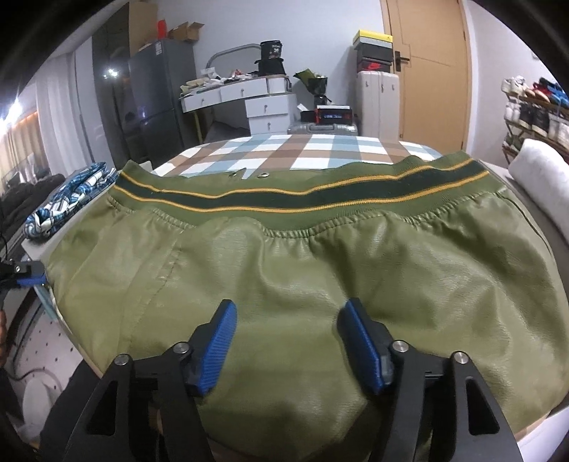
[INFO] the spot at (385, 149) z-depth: 423 mm
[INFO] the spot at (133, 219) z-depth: 169 mm
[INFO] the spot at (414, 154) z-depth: 403 mm
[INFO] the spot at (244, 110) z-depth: 1570 mm
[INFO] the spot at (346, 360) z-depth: 83 mm
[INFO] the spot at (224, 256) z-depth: 127 mm
